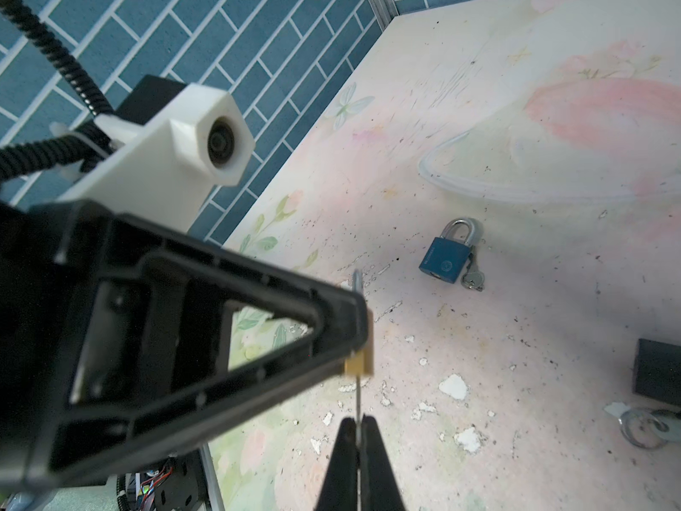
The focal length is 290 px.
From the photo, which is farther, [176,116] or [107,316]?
[176,116]

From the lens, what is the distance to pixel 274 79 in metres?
0.582

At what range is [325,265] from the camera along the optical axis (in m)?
0.378

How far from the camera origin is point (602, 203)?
0.732 feet

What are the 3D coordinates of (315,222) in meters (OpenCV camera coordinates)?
(-0.035, -0.044, 0.436)

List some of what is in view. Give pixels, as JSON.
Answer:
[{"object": "key", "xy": [357, 400]}]

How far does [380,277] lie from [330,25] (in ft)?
1.778

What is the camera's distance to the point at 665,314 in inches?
6.79

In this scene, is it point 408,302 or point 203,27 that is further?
point 203,27

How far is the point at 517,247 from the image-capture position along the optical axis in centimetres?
24.6

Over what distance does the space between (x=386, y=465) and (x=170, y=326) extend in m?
0.074

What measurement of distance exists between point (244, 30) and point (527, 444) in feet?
2.169

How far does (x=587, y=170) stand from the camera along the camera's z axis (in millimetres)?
242

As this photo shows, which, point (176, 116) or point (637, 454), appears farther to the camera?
point (637, 454)

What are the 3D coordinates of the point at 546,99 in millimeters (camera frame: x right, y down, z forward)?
(219, -154, 299)

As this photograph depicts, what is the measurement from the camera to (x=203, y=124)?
0.124 metres

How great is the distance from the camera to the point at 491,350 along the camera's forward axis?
0.222 m

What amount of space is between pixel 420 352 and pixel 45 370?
0.239 metres
